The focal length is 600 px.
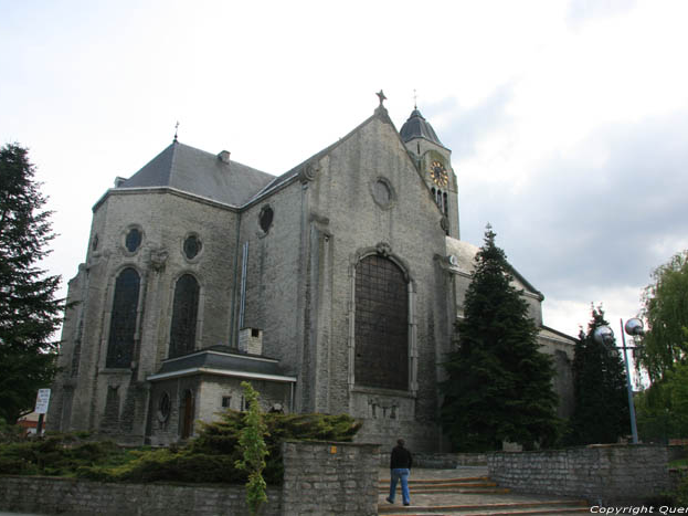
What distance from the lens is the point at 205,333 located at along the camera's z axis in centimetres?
2458

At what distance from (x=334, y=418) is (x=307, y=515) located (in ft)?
10.6

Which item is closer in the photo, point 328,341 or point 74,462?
point 74,462

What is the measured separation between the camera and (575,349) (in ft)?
123

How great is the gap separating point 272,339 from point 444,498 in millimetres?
10861

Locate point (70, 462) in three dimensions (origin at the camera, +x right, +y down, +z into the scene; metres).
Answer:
(-5.82, 4.34, 12.55)

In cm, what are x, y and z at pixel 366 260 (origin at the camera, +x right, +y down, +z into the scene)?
(89, 9, 2414)

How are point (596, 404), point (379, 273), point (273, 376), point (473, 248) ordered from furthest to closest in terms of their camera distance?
1. point (473, 248)
2. point (596, 404)
3. point (379, 273)
4. point (273, 376)

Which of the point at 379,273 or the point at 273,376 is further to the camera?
the point at 379,273

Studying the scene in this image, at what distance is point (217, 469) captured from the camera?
1093 cm

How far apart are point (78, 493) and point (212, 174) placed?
19.5m

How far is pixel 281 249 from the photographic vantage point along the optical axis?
23.6 metres

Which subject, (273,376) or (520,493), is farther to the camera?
(273,376)

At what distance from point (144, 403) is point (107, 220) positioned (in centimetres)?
806

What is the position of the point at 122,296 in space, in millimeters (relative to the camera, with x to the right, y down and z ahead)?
(-9047, 1576, 24109)

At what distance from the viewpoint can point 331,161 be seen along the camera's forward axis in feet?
78.5

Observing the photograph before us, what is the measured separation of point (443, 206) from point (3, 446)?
1676 inches

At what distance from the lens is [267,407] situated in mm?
20274

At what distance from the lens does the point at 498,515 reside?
11486mm

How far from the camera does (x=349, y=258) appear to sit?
76.6 feet

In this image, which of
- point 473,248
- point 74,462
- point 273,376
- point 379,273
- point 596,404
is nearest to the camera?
point 74,462

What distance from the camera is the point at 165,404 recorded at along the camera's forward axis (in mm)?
20995

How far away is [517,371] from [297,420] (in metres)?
13.2
